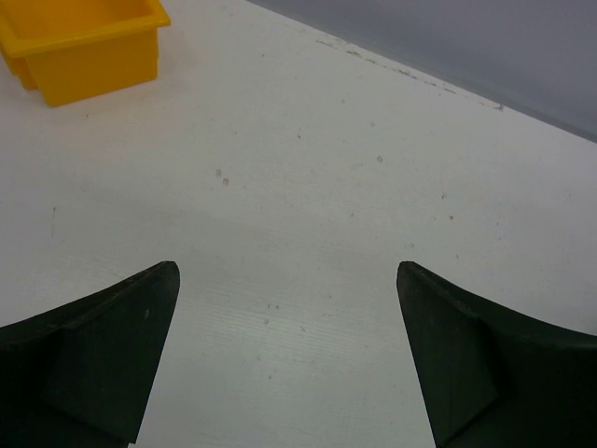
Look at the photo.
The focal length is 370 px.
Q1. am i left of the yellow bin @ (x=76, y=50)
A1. no

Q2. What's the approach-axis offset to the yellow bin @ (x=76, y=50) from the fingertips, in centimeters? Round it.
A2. 22

